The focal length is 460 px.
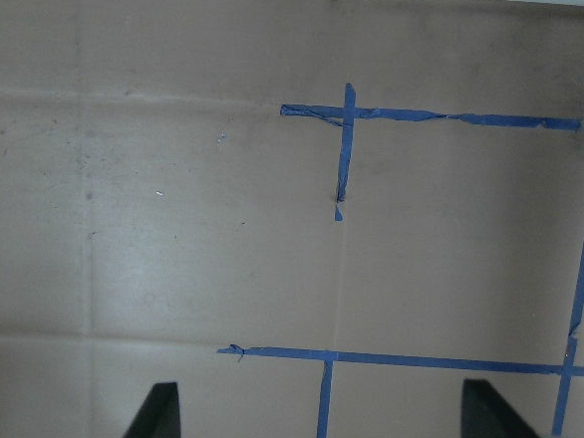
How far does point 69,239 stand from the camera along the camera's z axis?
456 mm

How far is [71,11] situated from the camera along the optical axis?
1.389ft

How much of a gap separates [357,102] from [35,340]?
404 mm

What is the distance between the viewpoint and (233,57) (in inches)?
16.87

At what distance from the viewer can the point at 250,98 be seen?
1.424 feet

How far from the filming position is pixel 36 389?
481 millimetres

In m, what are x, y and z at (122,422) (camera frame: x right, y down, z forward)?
(-0.180, 0.217, 0.486)

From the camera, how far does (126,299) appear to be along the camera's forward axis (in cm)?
46.5

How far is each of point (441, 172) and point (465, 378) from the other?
212 mm

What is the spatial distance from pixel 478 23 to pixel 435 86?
0.07 metres

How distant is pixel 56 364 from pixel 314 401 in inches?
10.69

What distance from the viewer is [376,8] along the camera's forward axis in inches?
16.59

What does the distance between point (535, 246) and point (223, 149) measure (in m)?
0.32

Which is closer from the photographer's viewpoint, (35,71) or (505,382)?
(35,71)

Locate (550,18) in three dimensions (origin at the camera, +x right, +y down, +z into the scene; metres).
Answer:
(0.232, -0.181, 0.421)

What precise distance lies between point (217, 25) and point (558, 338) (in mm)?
450

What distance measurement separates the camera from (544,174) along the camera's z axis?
1.451 ft

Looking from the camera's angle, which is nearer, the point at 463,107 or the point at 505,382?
the point at 463,107

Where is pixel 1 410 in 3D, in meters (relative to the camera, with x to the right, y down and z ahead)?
(-0.311, 0.206, 0.485)

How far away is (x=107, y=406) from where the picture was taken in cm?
48.3

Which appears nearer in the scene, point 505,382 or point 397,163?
point 397,163
